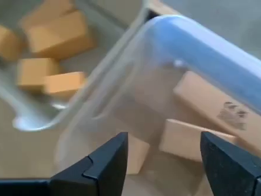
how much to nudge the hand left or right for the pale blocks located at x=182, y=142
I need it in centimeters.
right 2.0
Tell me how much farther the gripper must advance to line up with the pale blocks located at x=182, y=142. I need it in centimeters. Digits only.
5.0
